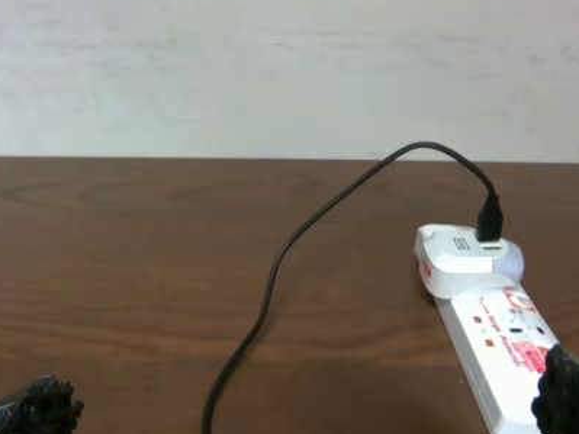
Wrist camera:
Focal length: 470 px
how far is the black plug seen at [491, 214] away from the gripper tips
Reply in plain English. Distance from the fingertips to the black plug seen at [491, 214]: 29.0 cm.
Where's the white adapter seen at [504, 340] relative to the claw, left or right? Reply in plain English. The lateral correction needed for the white adapter seen at [504, 340] is to the right.
Tell me whether the jaws would still fall short of the white adapter seen at [504, 340] once pushed 8 cm along their axis. Reply YES or NO. YES
